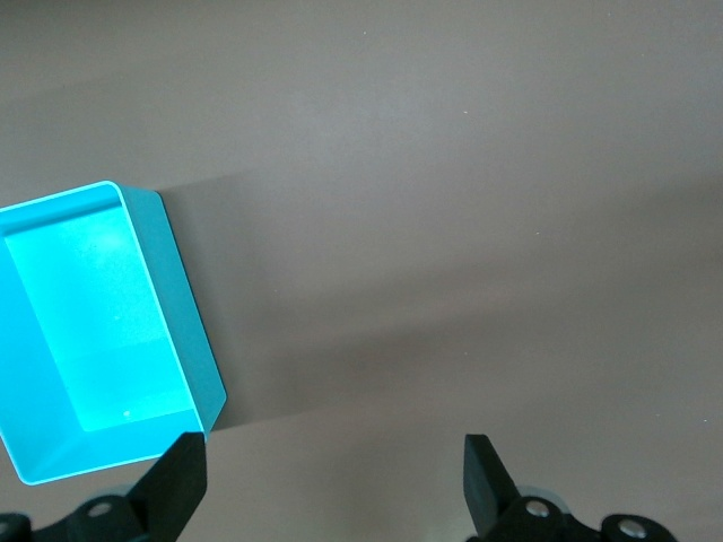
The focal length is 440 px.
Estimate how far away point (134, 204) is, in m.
0.478
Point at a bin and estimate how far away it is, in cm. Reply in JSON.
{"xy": [185, 338], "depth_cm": 52.6}
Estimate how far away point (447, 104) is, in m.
0.524
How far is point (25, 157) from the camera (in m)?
0.552
